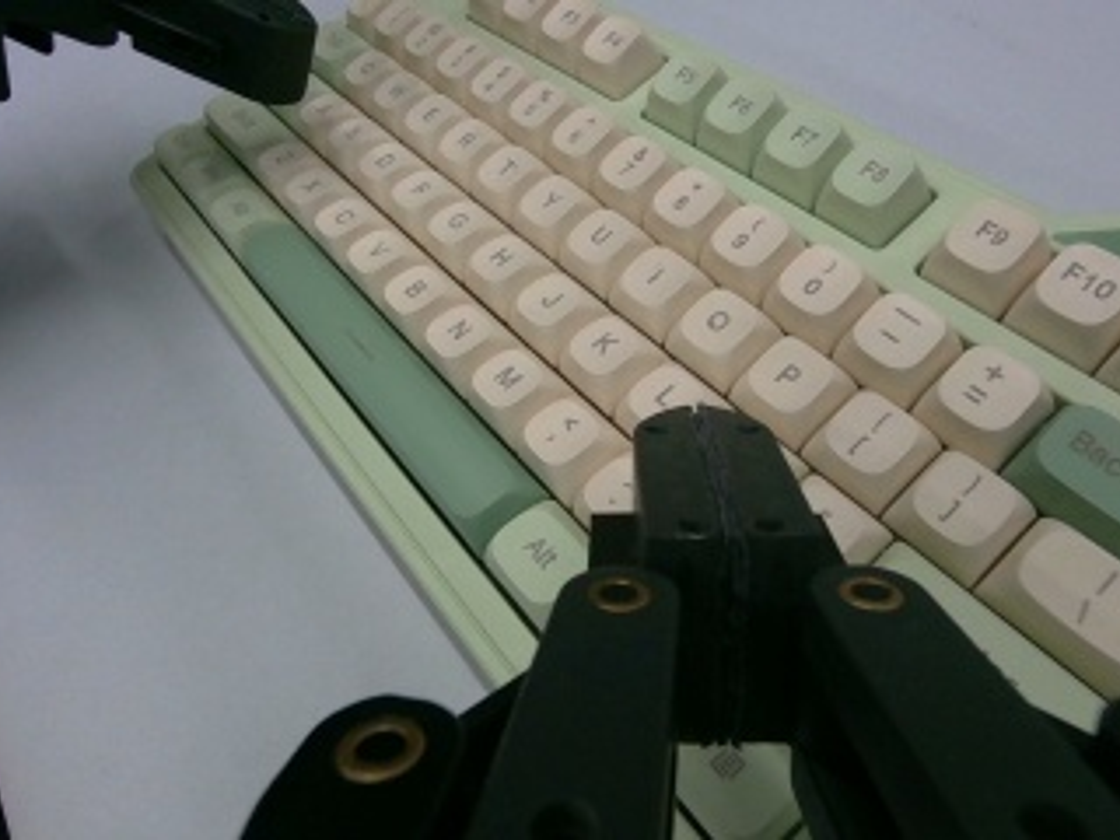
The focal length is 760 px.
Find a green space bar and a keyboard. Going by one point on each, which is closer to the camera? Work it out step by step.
Green space bar: pixel (467, 470), depth ≈ 14.9 cm
Keyboard: pixel (554, 236), depth ≈ 17.8 cm
Depths: 14.9 < 17.8
Closer: green space bar
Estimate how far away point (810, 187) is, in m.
0.165
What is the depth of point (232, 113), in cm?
23.5
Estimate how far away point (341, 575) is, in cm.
17.4
